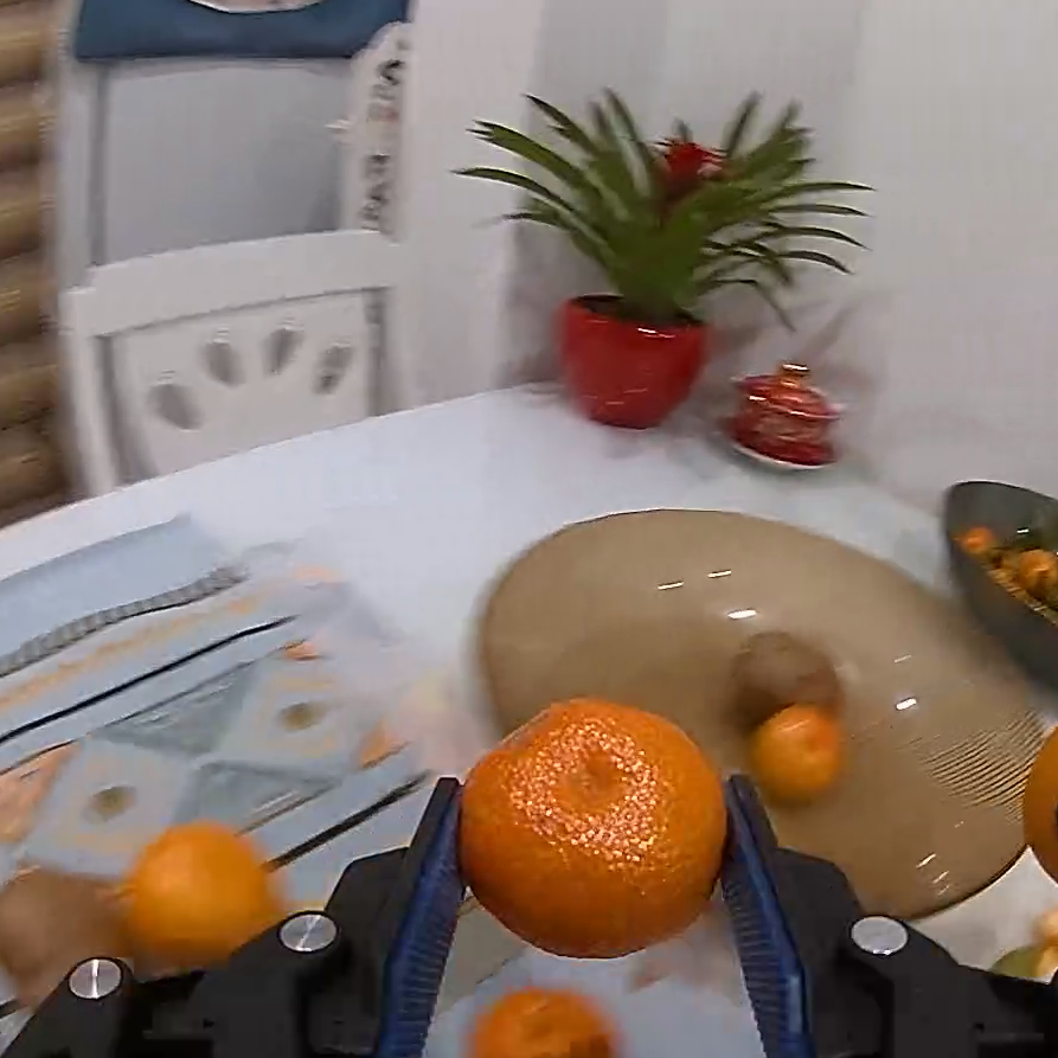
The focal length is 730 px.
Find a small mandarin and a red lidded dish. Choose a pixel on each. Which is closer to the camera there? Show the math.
Small mandarin: at (796, 752), depth ≈ 32.5 cm
Red lidded dish: at (784, 415), depth ≈ 63.4 cm
Comparison: 32.5 < 63.4
Answer: small mandarin
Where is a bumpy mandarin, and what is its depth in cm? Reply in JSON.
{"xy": [594, 806], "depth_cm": 10.4}
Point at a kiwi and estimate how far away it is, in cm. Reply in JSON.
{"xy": [784, 674], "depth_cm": 35.6}
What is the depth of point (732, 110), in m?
0.64
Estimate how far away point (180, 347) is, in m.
0.57
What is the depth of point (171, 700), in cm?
30.8
